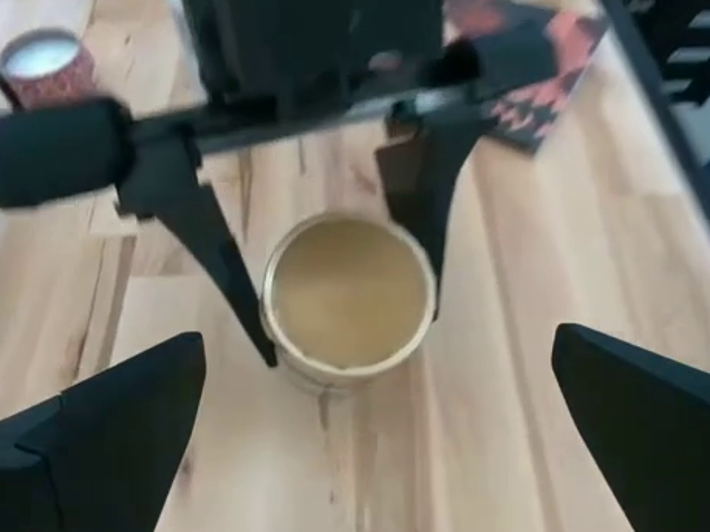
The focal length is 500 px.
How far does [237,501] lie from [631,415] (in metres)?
0.205

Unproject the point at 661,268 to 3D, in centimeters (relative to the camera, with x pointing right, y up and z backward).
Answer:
(18.6, -0.1, -31.2)

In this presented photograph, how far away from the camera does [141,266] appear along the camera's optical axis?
0.996 ft

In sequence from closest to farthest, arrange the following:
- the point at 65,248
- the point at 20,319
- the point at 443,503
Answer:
1. the point at 443,503
2. the point at 20,319
3. the point at 65,248

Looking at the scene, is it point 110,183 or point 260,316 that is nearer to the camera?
point 110,183

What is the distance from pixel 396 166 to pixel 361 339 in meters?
0.071

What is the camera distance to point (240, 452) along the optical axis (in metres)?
0.250

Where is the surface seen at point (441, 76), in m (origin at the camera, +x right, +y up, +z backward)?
(0.031, 0.068, -0.181)

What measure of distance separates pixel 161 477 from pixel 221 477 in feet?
0.564

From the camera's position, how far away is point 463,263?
12.24 inches

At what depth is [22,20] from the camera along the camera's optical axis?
16.96 inches

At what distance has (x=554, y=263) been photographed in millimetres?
312

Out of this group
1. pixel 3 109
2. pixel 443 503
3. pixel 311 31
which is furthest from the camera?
pixel 3 109

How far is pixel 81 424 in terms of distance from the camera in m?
0.064

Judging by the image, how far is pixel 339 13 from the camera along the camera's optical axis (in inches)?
4.24

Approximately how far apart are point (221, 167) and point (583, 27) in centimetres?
31.1

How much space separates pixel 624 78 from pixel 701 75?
28.4 centimetres

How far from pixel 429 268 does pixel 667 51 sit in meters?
0.571

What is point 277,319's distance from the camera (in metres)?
0.164

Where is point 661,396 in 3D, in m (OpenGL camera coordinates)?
(0.047, -0.020, -0.078)

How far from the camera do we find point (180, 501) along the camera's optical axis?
0.236 meters

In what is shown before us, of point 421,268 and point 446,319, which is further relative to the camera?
point 446,319

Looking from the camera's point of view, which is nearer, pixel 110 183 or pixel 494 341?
pixel 110 183
